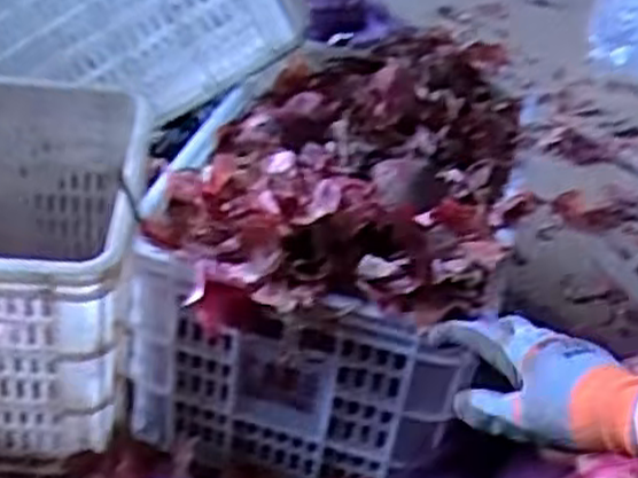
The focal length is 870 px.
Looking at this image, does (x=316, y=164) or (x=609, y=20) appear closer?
(x=316, y=164)

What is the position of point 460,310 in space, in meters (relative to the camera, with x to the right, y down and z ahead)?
(0.122, 0.062, 0.764)

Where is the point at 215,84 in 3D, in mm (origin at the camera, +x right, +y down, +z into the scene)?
(-133, -198, 1098)

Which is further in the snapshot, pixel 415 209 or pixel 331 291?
pixel 415 209

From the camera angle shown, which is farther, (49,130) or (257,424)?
(49,130)

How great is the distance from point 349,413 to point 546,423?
0.34 m

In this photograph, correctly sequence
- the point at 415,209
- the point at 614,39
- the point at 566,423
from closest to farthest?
the point at 566,423, the point at 415,209, the point at 614,39

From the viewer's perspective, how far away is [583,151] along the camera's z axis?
1.59 meters

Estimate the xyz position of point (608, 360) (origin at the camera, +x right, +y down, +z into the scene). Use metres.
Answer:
(0.180, 0.076, 0.557)

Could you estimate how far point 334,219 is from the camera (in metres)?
0.78

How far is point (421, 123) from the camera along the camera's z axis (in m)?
0.99

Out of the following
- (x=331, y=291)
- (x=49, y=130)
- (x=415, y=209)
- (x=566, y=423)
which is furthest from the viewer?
(x=49, y=130)

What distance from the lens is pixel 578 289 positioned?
4.273 ft

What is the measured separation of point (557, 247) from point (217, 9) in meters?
0.64

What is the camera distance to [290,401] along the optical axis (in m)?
0.89

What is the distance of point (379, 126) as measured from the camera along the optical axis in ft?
3.21

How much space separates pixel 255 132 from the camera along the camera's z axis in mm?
945

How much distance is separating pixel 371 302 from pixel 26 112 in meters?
0.58

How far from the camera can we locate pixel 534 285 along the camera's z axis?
1284mm

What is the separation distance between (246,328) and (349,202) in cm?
15.1

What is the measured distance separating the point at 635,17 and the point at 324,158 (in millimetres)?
1174

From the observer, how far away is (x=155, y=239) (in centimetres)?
81.3

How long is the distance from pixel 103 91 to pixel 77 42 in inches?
3.08
